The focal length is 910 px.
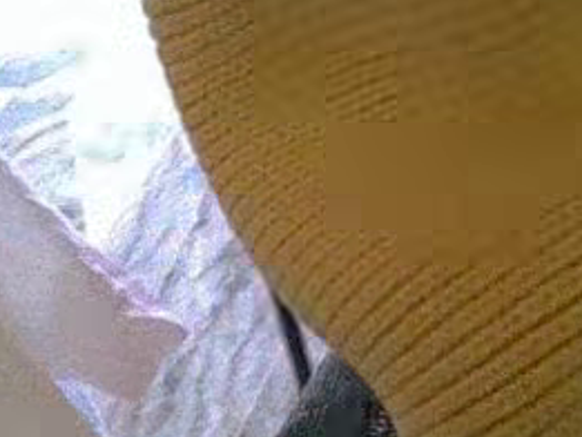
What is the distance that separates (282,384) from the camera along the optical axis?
958mm

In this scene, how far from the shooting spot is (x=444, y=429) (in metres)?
0.056

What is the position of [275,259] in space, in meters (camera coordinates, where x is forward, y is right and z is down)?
(0.064, -0.001, 0.003)

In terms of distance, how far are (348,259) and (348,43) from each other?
1.4 centimetres

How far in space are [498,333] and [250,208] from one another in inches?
0.79

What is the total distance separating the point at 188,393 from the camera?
98.5 cm

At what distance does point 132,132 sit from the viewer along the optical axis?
1.282 m

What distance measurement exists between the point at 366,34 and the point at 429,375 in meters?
0.022

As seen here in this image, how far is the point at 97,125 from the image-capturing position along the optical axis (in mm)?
1311

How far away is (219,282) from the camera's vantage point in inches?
42.01

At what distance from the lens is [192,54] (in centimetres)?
6.3

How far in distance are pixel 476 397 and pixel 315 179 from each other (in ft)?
0.059

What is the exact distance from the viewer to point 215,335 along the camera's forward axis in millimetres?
1022

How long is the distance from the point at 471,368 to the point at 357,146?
0.64 inches

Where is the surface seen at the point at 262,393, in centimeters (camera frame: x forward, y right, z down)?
(95.8, -2.9, 18.4)

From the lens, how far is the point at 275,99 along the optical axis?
6.1cm

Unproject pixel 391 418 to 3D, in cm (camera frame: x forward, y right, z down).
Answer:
(6.1, 0.7, 1.4)
